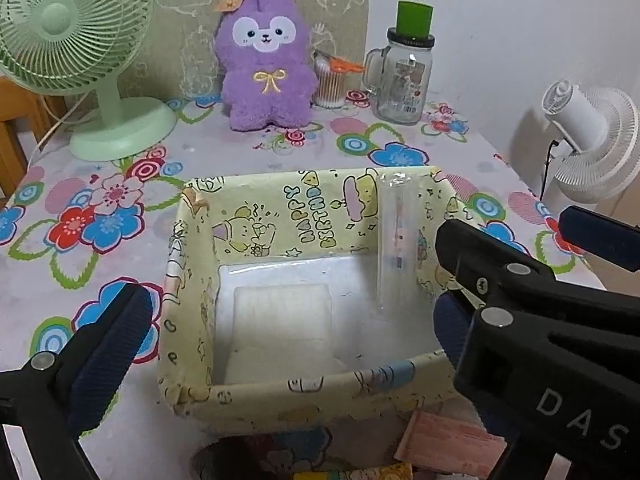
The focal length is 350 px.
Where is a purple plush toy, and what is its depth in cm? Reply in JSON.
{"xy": [266, 63], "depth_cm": 46.0}
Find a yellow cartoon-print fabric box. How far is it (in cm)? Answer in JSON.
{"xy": [253, 229], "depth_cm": 26.4}
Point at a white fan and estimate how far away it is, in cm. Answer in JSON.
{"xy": [591, 143], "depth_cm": 54.7}
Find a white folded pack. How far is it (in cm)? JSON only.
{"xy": [282, 320], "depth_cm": 22.8}
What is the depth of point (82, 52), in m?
0.31
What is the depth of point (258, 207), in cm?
25.3
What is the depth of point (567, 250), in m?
0.31
